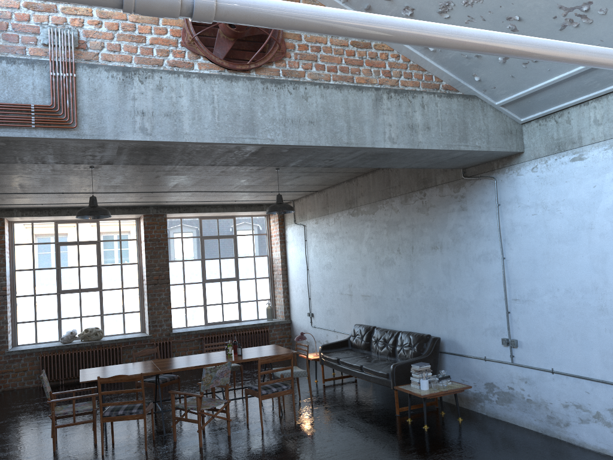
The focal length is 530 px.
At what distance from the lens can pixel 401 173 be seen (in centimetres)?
900

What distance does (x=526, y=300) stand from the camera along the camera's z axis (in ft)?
21.6

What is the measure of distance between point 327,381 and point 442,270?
131 inches

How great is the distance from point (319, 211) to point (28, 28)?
810 cm

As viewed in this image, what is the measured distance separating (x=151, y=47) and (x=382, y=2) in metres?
2.34

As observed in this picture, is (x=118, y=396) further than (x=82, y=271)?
No

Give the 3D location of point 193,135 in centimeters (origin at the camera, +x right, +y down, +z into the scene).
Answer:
(-105, -87, 491)

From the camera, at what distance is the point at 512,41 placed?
2.23 meters

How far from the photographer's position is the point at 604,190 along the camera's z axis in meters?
5.55

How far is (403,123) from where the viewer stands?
585 cm

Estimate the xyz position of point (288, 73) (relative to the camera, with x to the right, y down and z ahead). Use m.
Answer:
(-0.19, -1.61, 5.47)

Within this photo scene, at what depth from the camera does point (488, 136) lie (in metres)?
6.31

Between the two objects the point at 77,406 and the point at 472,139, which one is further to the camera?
the point at 77,406

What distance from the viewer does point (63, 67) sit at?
14.7ft

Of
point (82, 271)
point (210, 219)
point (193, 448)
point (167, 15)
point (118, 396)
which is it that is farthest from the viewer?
point (210, 219)

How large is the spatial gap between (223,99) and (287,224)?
894 centimetres

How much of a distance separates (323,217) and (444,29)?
980 centimetres

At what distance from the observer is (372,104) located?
571 centimetres

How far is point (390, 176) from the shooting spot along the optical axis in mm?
9306

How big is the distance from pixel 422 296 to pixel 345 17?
7.11m

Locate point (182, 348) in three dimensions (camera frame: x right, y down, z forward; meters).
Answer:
(-3.00, 2.87, 12.84)

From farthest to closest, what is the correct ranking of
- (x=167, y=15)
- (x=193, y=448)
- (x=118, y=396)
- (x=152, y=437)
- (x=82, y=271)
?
1. (x=82, y=271)
2. (x=118, y=396)
3. (x=152, y=437)
4. (x=193, y=448)
5. (x=167, y=15)
